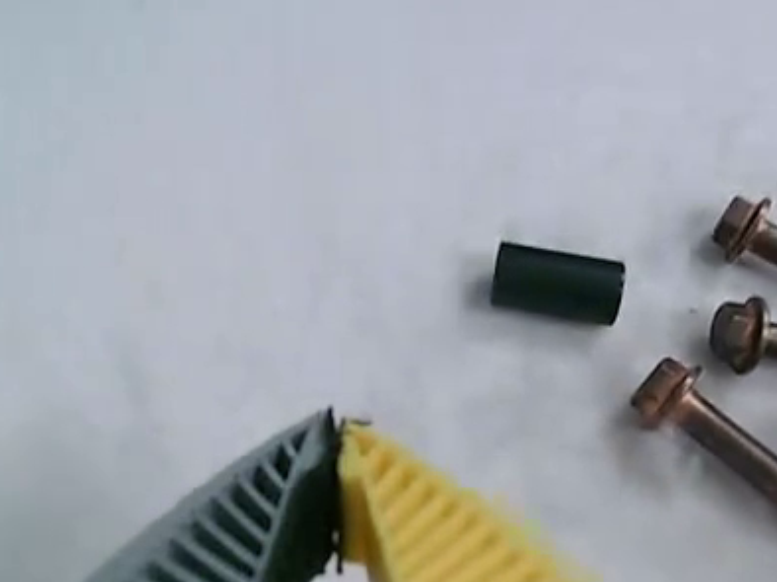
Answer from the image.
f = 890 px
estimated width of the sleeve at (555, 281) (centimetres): 1.6
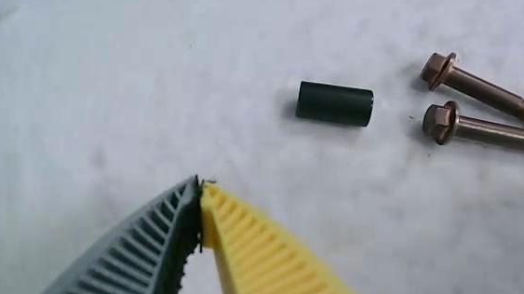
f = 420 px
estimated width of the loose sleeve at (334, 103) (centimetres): 1.7
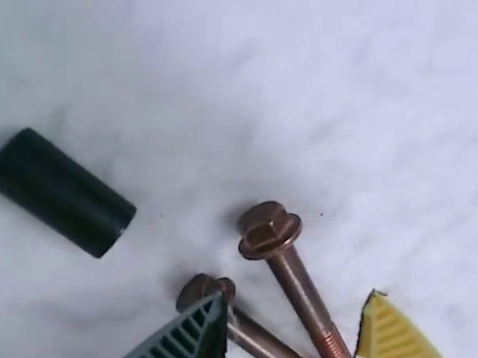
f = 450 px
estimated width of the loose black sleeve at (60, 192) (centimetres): 1.7
